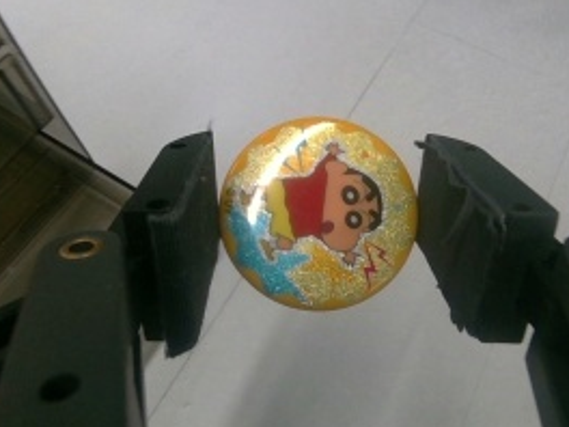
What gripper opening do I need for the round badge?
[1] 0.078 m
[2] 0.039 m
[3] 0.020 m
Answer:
2
